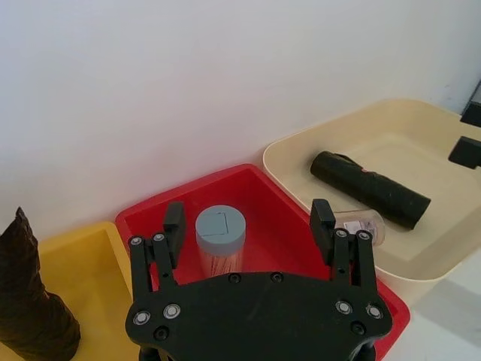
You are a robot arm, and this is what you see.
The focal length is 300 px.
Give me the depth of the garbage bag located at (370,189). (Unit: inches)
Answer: 16 in
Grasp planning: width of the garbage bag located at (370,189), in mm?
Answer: 49 mm
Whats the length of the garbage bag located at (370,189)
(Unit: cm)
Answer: 17 cm
